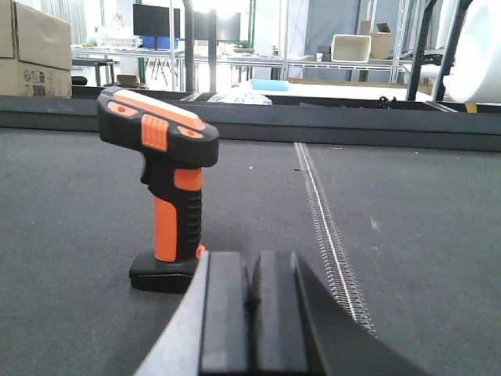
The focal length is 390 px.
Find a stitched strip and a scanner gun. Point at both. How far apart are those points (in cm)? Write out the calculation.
Stitched strip: at (325, 211), depth ≈ 56.2 cm
Scanner gun: at (168, 188), depth ≈ 34.4 cm
Difference in the image plane ≈ 18.5 cm
Depth difference = 56.2 − 34.4 = 21.8 cm
Distance = √(difference in the image plane² + depth difference²) = √(18.5² + 21.8²) = 28.6 cm
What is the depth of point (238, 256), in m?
0.108
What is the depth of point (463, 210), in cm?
58.7
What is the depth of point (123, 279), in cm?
39.0
